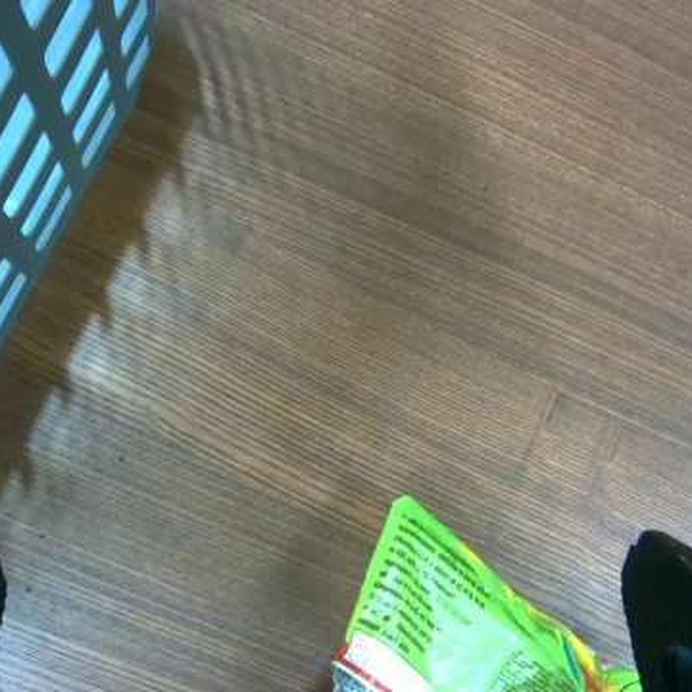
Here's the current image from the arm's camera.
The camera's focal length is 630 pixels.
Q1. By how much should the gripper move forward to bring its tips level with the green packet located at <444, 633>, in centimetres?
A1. About 10.3 cm.

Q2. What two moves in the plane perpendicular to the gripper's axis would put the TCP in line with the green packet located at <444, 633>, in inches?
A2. 2.0 in to the right, then 5.5 in down.

